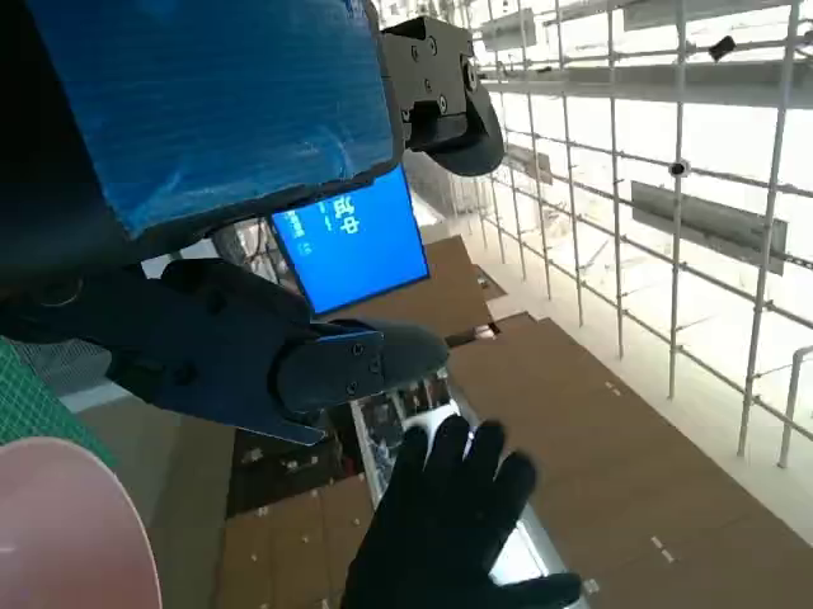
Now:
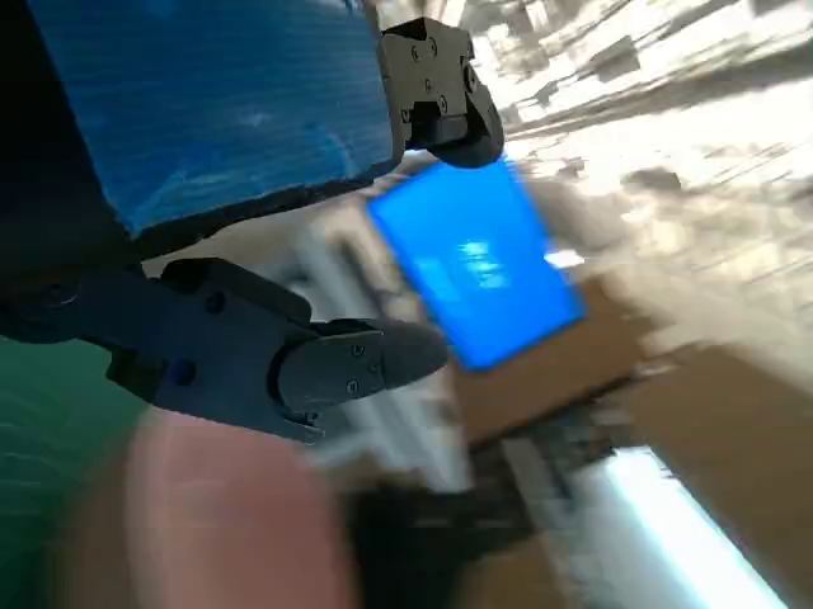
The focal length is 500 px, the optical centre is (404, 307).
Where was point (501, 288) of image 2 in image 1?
[359, 239]
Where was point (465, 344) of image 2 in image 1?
[316, 289]
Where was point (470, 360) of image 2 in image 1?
[319, 306]
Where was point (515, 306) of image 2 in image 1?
[372, 258]
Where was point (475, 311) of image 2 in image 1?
[331, 257]
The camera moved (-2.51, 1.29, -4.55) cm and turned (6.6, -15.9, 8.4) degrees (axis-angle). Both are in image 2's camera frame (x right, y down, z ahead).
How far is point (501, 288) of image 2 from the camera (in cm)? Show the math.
Same point in image 1: (359, 239)
Lens distortion: small
Without the rotation = (359, 239) rotated by (-6.6, 15.9, -8.4) degrees = (493, 294)
Shift in x = 493 - 501 = -8 px, too small to triangulate
Estimated depth ≈ 137.3 cm
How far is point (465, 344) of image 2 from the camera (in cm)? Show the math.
Same point in image 1: (316, 289)
Lens distortion: small
Without the rotation = (316, 289) rotated by (-6.6, 15.9, -8.4) degrees = (458, 350)
Shift in x = 458 - 465 = -7 px, too small to triangulate
Estimated depth ≈ 143.9 cm
